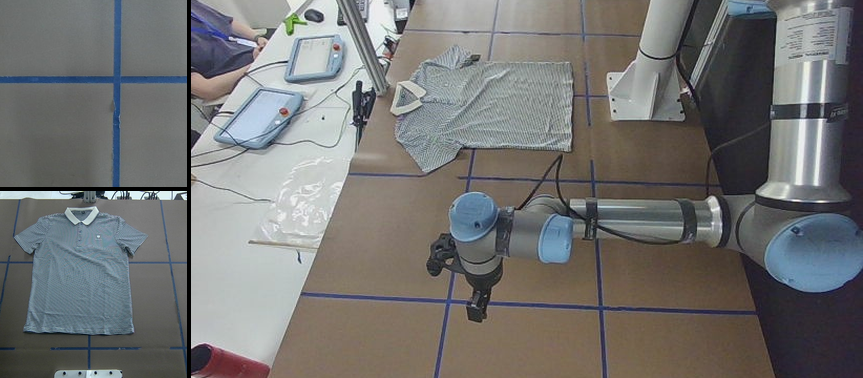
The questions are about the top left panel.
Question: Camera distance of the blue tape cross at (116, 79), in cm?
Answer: Roughly 33.0 centimeters from the viewpoint.

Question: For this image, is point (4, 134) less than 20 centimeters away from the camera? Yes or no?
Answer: No.

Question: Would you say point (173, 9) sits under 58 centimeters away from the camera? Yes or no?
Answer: Yes.

